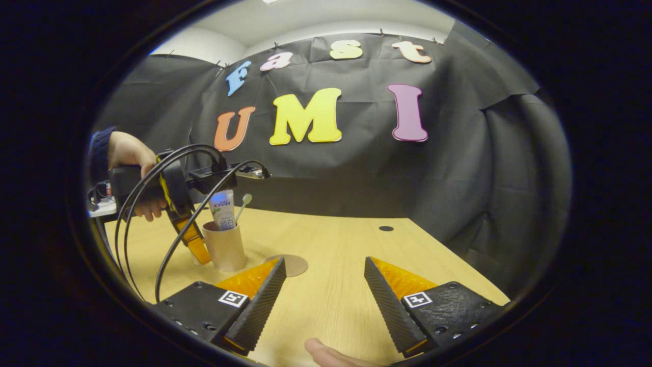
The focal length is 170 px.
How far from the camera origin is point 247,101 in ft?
2.531

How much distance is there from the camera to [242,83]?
2.536ft

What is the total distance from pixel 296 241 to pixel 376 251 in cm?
22.5

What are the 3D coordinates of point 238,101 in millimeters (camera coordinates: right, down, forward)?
(-585, -634, 787)

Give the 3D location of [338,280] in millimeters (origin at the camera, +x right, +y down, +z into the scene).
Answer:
(20, 199, 263)

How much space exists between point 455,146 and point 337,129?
1.715 ft

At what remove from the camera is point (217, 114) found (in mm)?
821

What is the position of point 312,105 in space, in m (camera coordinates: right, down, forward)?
(-0.075, -0.435, 0.666)

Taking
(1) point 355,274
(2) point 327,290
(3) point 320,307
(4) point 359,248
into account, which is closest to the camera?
(3) point 320,307

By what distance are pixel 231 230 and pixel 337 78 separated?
83.3 centimetres

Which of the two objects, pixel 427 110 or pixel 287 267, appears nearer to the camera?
pixel 287 267

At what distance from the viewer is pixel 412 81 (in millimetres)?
527

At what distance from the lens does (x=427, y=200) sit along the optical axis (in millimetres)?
587

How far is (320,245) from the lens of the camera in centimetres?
42.0

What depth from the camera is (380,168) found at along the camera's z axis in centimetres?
62.3

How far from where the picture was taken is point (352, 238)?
0.471 metres

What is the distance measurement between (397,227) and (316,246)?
327 millimetres

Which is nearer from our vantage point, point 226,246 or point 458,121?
point 226,246

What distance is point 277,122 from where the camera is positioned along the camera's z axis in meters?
0.724

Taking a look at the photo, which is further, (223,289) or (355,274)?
(355,274)

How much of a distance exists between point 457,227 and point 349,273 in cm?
59.6

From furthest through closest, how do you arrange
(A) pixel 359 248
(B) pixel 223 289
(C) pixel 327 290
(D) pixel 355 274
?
1. (A) pixel 359 248
2. (D) pixel 355 274
3. (C) pixel 327 290
4. (B) pixel 223 289

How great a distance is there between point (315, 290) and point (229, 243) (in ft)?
0.612
